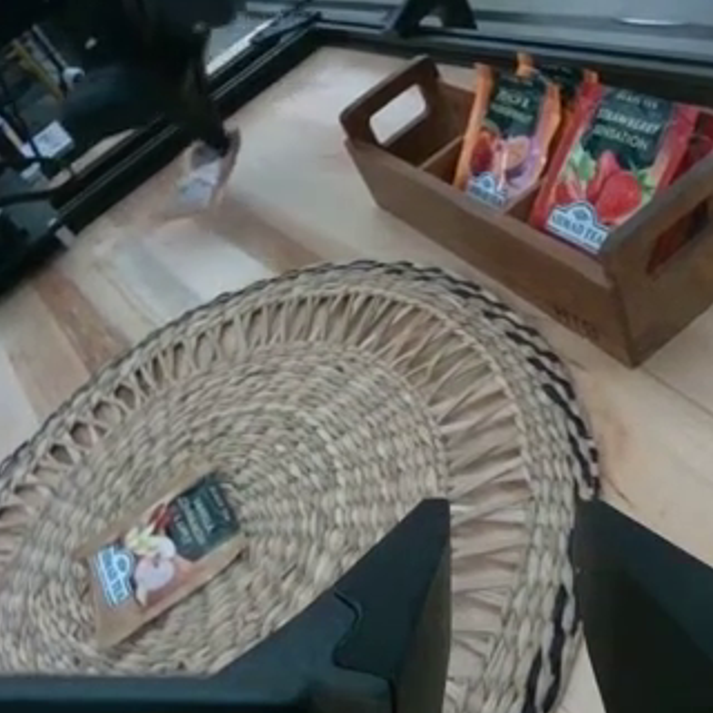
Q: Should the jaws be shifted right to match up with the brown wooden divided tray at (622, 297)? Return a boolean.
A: True
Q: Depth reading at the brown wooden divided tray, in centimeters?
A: 28.1
